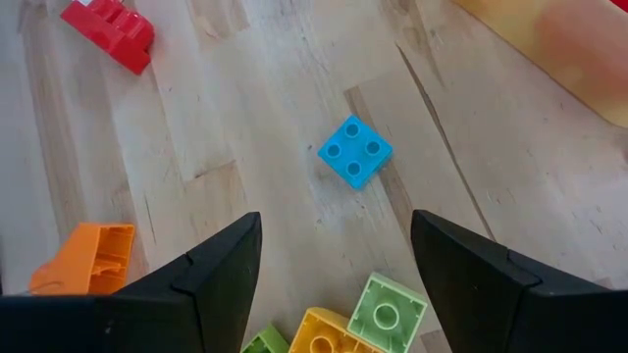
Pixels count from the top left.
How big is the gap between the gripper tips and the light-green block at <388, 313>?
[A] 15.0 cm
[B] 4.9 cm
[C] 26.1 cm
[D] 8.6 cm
D
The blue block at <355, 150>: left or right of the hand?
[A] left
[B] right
B
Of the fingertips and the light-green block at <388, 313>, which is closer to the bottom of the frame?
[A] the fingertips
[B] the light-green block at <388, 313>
B
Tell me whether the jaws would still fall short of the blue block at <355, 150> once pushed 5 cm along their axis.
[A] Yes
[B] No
A
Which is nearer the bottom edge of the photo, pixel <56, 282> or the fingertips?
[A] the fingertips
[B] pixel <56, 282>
B
